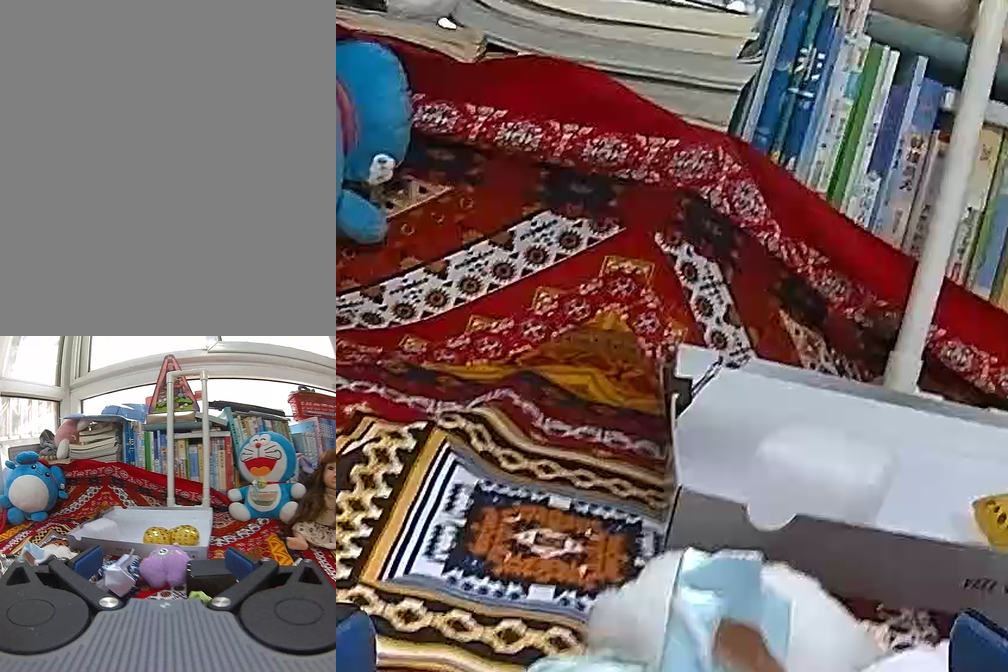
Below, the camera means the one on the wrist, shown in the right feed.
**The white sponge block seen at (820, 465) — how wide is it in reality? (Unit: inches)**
Approx. 2.4 inches

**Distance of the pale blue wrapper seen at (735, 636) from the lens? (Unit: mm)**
Approx. 226 millimeters

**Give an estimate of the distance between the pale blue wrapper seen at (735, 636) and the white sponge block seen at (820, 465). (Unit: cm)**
Approx. 15.2 centimeters

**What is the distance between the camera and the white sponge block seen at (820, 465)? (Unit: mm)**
Approx. 367 millimeters

